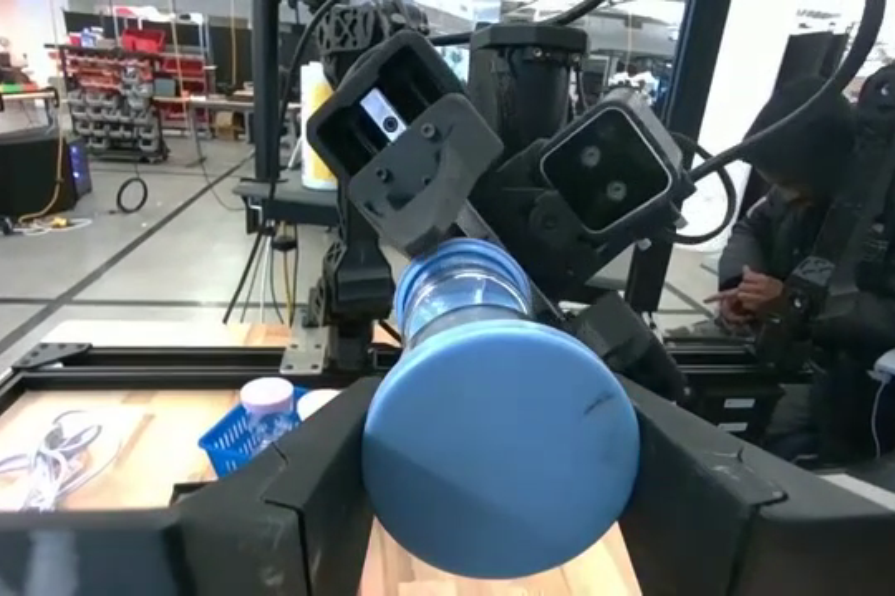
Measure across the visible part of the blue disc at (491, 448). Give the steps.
Actual span ≈ 4.3 cm
Opposite edges: (363, 448), (638, 448)
Span in the image = 638 − 363 = 275 px
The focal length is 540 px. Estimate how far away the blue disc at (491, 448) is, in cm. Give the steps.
Depth = focal length × actual span ÷ span in the image = 540 × 4.3 ÷ 275 = 8.4 cm
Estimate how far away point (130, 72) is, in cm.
446.8
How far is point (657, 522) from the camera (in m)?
0.08
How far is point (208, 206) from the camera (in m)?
4.48
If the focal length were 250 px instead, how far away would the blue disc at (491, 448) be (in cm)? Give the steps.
Depth = focal length × actual span ÷ span in the image = 250 × 4.3 ÷ 275 = 3.9 cm
